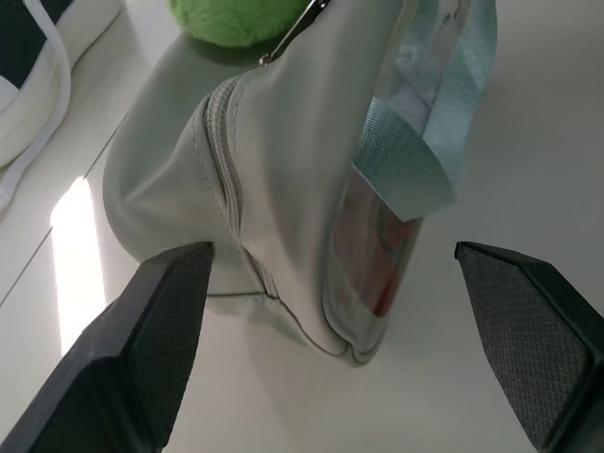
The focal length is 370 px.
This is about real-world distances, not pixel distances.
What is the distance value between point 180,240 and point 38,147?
0.321 meters

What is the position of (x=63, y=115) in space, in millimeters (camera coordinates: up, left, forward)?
(108, 227, 353)

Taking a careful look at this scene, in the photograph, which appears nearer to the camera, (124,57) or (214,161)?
(214,161)

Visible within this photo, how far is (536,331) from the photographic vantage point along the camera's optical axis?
7.0cm

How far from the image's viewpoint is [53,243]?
0.289 m

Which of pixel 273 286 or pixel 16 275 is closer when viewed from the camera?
pixel 273 286

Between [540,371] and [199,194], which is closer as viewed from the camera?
[540,371]

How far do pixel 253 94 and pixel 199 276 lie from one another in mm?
45

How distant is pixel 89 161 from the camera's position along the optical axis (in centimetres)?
32.3

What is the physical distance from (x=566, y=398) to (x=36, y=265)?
0.330m

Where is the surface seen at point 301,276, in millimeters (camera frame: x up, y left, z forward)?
(-12, 0, 93)

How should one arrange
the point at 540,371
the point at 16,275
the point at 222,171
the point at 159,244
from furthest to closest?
the point at 16,275
the point at 159,244
the point at 222,171
the point at 540,371

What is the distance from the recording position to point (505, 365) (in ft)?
0.261

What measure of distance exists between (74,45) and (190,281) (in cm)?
39.9

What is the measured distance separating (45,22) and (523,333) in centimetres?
42.4

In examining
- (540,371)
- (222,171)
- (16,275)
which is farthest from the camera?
(16,275)

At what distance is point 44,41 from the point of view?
33.6 centimetres

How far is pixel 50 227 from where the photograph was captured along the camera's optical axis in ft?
0.975

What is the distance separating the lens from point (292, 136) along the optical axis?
8.1 cm

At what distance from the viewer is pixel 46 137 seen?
0.345 m

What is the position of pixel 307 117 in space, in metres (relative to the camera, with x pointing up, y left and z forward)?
(0.024, -0.001, 0.081)

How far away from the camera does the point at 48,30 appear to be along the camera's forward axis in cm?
33.2

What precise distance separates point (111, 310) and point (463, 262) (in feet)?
0.283
